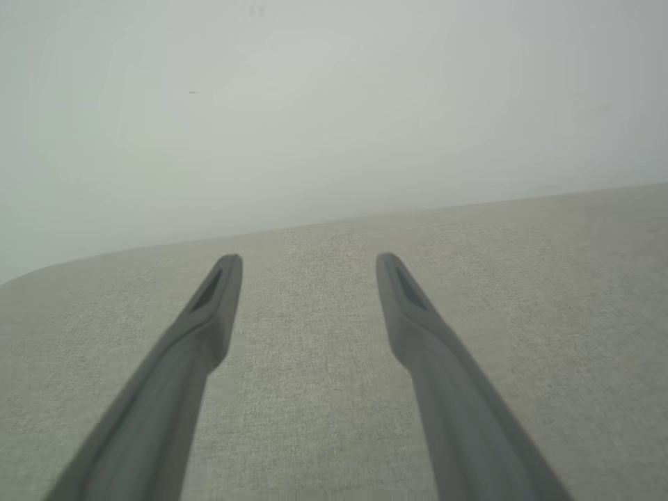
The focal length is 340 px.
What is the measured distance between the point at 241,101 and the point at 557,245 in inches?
17.56

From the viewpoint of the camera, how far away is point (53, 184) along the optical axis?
0.53 metres

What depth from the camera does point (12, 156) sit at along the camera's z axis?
0.51 meters

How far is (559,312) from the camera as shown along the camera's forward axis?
0.825 feet

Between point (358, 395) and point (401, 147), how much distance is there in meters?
0.44

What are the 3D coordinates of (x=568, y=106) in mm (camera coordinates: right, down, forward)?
(379, -233, 541)

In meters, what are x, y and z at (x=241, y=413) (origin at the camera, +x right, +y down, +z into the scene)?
(-0.056, 0.100, 0.207)

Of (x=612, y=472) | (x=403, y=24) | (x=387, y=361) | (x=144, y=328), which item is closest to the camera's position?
(x=612, y=472)

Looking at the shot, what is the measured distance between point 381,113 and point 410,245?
266 millimetres

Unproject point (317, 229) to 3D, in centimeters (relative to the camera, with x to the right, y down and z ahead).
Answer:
(-2.0, -2.7, 41.9)

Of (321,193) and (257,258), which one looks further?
(321,193)

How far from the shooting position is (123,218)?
573 millimetres

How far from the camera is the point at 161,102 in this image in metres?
0.48

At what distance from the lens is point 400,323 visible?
0.08m

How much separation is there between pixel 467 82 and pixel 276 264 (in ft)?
1.34

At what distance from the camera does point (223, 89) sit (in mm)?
483

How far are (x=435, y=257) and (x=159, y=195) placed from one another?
462mm

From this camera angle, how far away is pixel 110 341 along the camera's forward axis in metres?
0.27

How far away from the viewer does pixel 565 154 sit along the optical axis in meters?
0.58

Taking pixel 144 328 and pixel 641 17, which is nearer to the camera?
pixel 144 328

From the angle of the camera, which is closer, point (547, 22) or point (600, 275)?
point (600, 275)

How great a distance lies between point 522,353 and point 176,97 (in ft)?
1.74

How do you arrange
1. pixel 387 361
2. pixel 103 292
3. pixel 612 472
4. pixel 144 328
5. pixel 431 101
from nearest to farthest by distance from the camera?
1. pixel 612 472
2. pixel 387 361
3. pixel 144 328
4. pixel 103 292
5. pixel 431 101
